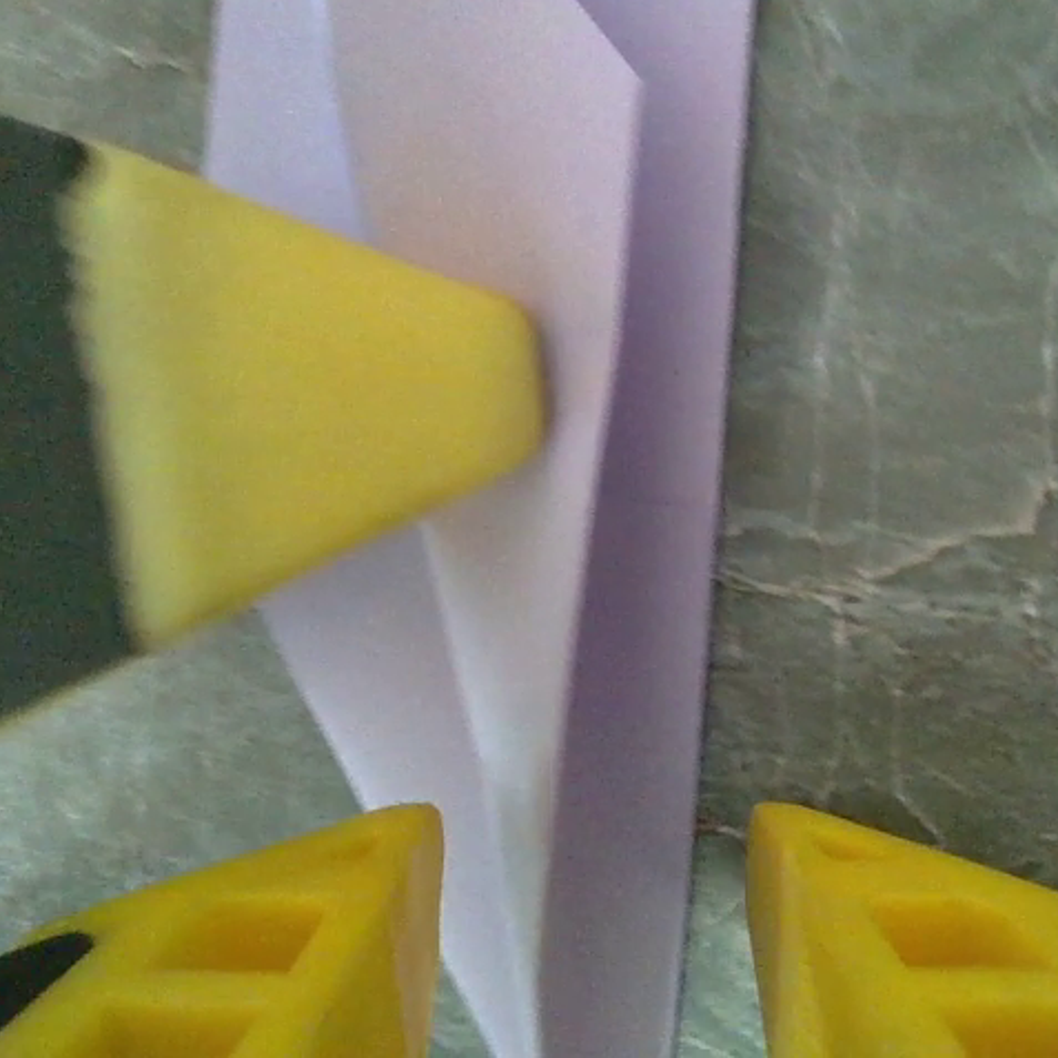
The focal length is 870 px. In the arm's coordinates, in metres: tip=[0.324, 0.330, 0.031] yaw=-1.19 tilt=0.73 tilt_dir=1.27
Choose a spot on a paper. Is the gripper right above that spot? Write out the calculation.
Paper: at (509, 686)
Going straight down, the gripper lands at: (657, 810)
Offset right in the image ≈ -0.022 m
Offset up in the image ≈ 0.012 m
Image right, in the arm's axes = (cos(yaw), sin(yaw)) = (cos(-1.19), sin(-1.19)) = (0.372, -0.928)
Image up, in the arm's axes = (-sin(yaw), cos(yaw)) = (0.928, 0.372)
Move = offset right · image right + offset up · image up = -0.022 · (0.372, -0.928) + 0.012 · (0.928, 0.372) = (0.003, 0.025) m
Target = tip + move = (0.324, 0.330) + (0.003, 0.025) = (0.327, 0.355) m
Distance to move = √(0.003² + 0.025²) = 0.025 m
Lined up (within 0.02 m)? 0.025 ≥ 0.02, so no
